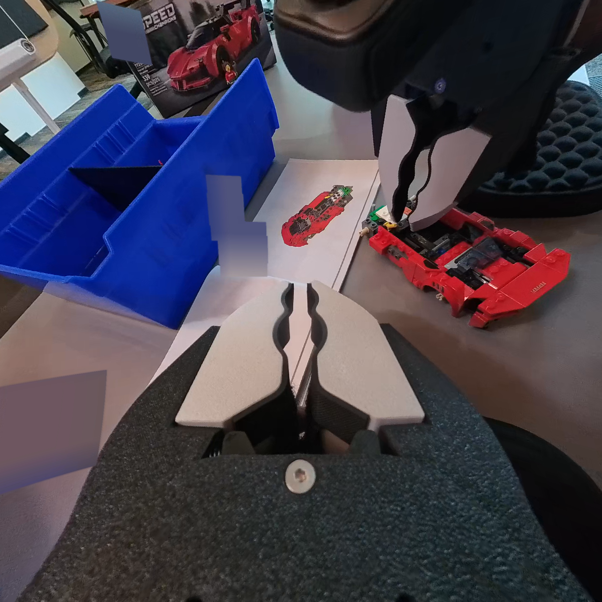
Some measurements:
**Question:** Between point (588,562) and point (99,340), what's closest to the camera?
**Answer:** Point (588,562).

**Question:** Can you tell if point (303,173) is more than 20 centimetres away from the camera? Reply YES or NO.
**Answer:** YES.

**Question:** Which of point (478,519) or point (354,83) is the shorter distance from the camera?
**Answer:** Point (478,519).

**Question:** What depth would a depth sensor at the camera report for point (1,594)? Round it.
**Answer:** 16 centimetres.

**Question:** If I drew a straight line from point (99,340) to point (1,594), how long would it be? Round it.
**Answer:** 18 centimetres.

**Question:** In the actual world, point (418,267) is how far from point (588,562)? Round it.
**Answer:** 16 centimetres.

